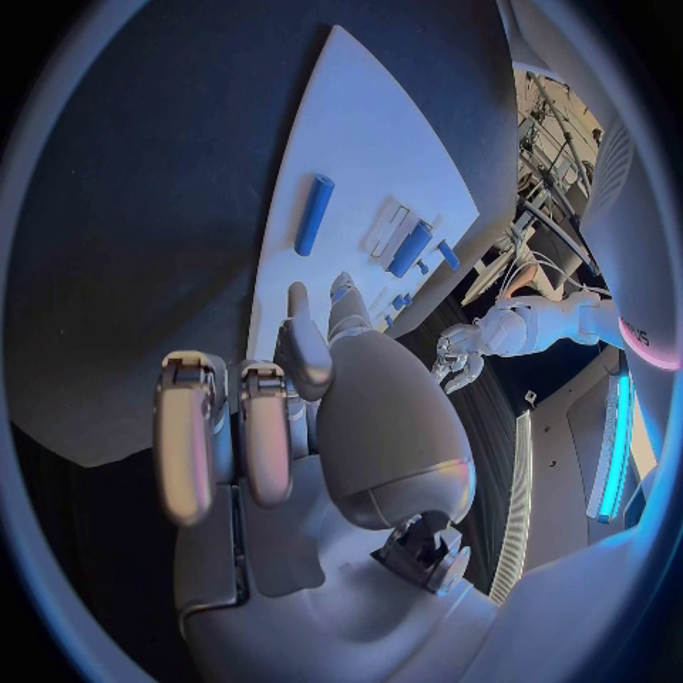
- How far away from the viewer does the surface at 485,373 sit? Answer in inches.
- 77 inches
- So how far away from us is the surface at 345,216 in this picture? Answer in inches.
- 6 inches
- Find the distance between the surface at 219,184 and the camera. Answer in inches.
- 3 inches
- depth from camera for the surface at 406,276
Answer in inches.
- 12 inches
